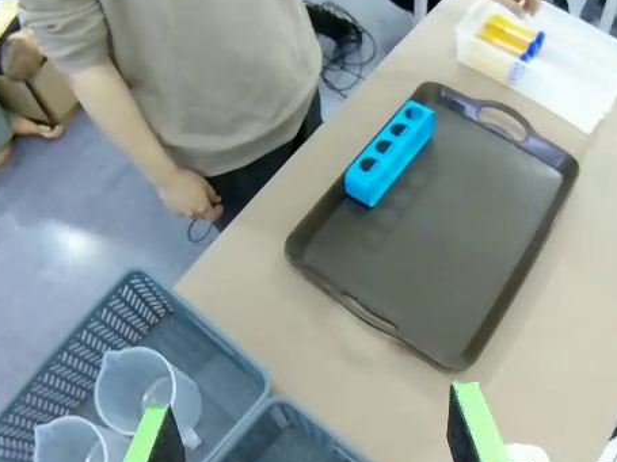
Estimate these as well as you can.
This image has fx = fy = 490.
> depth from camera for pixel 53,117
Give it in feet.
Roughly 6.8 feet.
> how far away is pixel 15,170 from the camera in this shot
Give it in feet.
Roughly 6.8 feet.
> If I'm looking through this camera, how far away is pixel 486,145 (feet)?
Roughly 2.4 feet.
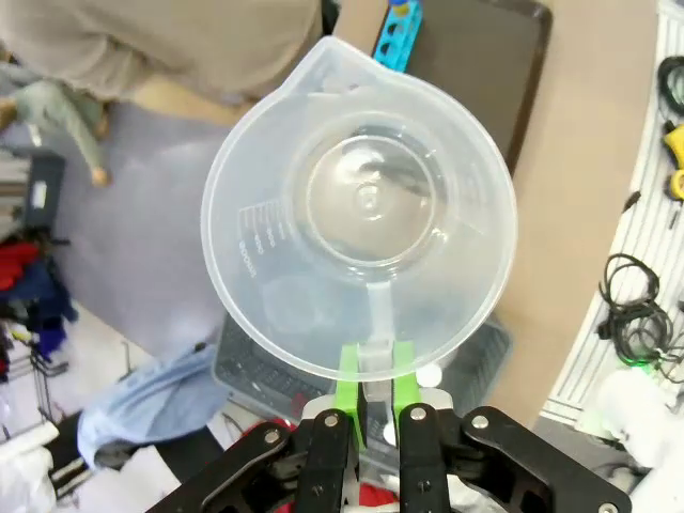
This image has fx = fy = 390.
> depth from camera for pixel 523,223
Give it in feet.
Roughly 2.0 feet.
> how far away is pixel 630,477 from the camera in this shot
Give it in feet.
Roughly 4.3 feet.
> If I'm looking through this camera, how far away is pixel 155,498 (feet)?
Roughly 7.5 feet.
